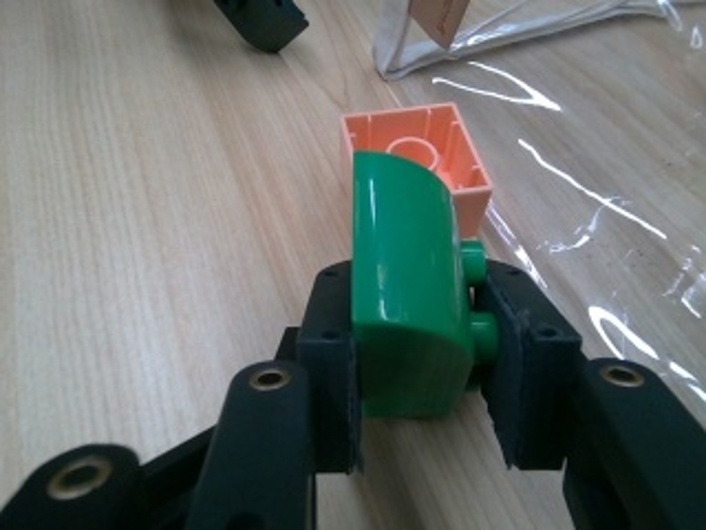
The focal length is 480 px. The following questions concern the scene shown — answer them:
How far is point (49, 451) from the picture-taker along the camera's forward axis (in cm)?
10.4

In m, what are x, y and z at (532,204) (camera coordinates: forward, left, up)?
(0.138, -0.053, 0.018)

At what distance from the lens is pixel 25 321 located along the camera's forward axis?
120 mm

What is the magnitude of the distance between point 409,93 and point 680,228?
0.094 metres

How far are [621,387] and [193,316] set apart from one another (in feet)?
0.312

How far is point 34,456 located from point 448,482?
0.087 metres

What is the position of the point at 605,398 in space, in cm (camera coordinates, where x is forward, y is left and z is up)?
(5.9, -3.2, -1.7)

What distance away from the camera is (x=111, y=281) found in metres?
0.126

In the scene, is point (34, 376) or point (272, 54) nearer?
point (34, 376)

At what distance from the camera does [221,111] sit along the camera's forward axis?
16.0 centimetres

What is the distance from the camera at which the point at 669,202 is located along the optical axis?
13.8 cm

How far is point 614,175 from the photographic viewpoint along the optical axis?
0.143 meters

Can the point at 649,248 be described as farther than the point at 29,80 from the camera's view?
No

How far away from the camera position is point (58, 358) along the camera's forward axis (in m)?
0.115

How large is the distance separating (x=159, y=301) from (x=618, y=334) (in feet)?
0.376

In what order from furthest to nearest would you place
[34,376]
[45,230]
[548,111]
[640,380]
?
[548,111] > [45,230] > [34,376] > [640,380]

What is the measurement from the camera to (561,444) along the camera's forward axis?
0.070 m
